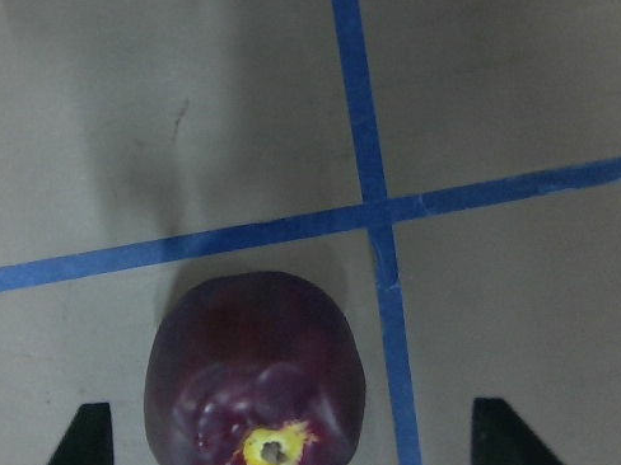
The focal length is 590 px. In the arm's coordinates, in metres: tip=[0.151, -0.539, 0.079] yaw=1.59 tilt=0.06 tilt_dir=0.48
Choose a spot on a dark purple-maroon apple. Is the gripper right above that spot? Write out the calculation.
Dark purple-maroon apple: at (255, 399)
Where the gripper would land: (285, 398)
Offset right in the image ≈ -0.009 m
Offset up in the image ≈ 0.000 m
Image right, in the arm's axes = (cos(yaw), sin(yaw)) = (cos(1.59), sin(1.59)) = (-0.019, 1.000)
Image up, in the arm's axes = (-sin(yaw), cos(yaw)) = (-1.000, -0.019)
Move = offset right × image right + offset up × image up = -0.009 × (-0.019, 1.000) + 0.000 × (-1.000, -0.019) = (0.000, -0.009) m
Target = tip + move = (0.151, -0.539) + (0.000, -0.009) = (0.151, -0.548) m
Length of the move = √(0.000² + (-0.009)²) = 0.009 m
Lined up (within 0.02 m)? 0.009 < 0.02, so yes
